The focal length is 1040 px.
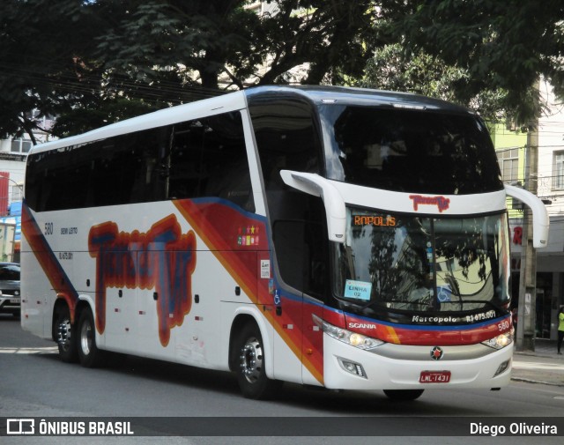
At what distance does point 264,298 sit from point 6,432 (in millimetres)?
4133

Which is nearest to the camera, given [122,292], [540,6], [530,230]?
[540,6]

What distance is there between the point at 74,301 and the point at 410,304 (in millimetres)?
9004

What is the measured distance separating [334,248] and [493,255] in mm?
2032

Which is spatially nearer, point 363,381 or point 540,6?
point 363,381

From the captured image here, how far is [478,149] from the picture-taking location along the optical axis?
12969 mm

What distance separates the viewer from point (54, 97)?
27.5 metres

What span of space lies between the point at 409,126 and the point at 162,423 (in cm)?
469

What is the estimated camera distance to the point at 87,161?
61.5 feet

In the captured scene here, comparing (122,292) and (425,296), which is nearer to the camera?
(425,296)

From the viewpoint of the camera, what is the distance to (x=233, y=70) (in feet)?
98.3

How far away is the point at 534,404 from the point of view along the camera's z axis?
1512cm

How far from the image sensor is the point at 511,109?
17.3m

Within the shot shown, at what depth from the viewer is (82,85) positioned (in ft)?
91.2

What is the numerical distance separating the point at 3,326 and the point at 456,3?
62.1 feet

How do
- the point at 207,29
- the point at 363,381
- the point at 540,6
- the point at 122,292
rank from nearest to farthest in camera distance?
the point at 363,381 < the point at 540,6 < the point at 122,292 < the point at 207,29

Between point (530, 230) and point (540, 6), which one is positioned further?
point (530, 230)

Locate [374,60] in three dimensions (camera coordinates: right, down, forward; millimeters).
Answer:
(2954, -5201, 33250)

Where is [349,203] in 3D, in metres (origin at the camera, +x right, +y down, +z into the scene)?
(0.78, -0.21, 11.98)

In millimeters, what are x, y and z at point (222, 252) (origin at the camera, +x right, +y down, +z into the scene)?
(-824, 415, 14359)

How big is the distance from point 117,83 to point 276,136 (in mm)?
13620

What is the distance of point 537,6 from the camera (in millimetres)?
14352

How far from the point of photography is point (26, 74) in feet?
84.8
